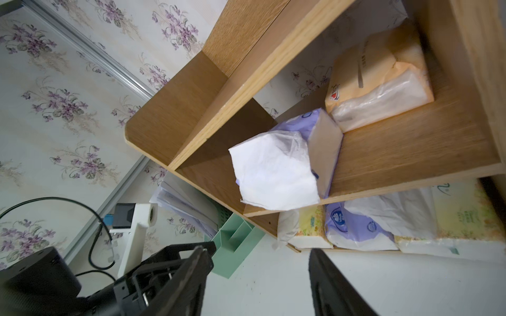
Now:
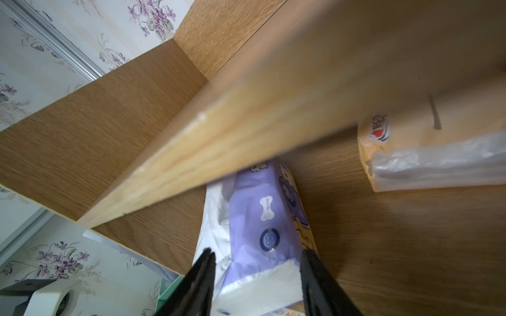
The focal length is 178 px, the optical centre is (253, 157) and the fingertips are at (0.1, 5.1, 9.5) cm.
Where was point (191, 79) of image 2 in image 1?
[217, 78]
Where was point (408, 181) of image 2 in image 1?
[353, 121]
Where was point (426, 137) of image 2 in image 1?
[355, 92]
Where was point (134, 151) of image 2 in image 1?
[189, 128]
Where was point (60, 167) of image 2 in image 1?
[156, 137]
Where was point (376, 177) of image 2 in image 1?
[335, 122]
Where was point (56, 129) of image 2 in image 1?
[151, 116]
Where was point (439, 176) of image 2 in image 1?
[366, 115]
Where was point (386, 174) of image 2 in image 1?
[340, 118]
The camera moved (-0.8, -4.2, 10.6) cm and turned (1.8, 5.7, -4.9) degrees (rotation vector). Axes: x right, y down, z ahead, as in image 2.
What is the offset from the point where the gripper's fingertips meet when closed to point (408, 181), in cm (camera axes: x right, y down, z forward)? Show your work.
Same point in image 1: (353, 121)
Lens distortion: small
Corrected for the turn = (353, 121) rotated by (-1.8, -5.7, 4.9) degrees = (333, 136)
Shift in x = 333 - 408 = -75 px
Pixels from centre = 333 - 253 = 80 px
Depth = (focal length · move right - pixels from centre · move ahead) / shift = (178 · (-0.8) - 80 · 10.6) / (-75) = (-142.4 - 848) / (-75) = -990.4 / (-75) = 13.2 cm
Right of the camera = (x - centre x) · depth / focal length = (408 - 253) · 13.2 / 178 = 11.5 cm
Down from the camera = (y - centre y) · depth / focal length = (181 - 157) · 13.2 / 178 = 1.8 cm
Offset = (right, down, depth) - fingertips = (11.5, 1.8, 13.2) - (0.1, 5.1, 9.5) = (11.4, -3.3, 3.7) cm
Would closing now pinch that exact spot? no
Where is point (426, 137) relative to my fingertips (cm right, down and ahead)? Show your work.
Same point in image 1: (355, 92)
Lens distortion: small
Corrected for the turn = (355, 92) rotated by (-1.8, -5.7, 4.9) degrees = (336, 109)
Shift in x = 336 - 426 = -90 px
Pixels from centre = 336 - 253 = 83 px
Depth = (focal length · move right - pixels from centre · move ahead) / shift = (178 · (-0.8) - 83 · 10.6) / (-90) = (-142.4 - 879.8) / (-90) = -1022.2 / (-90) = 11.4 cm
Right of the camera = (x - centre x) · depth / focal length = (426 - 253) · 11.4 / 178 = 11.1 cm
Down from the camera = (y - centre y) · depth / focal length = (137 - 157) · 11.4 / 178 = -1.3 cm
Offset = (right, down, depth) - fingertips = (11.1, -1.3, 11.4) - (0.1, 5.1, 9.5) = (11.0, -6.4, 1.9) cm
Would closing now pinch that exact spot? no
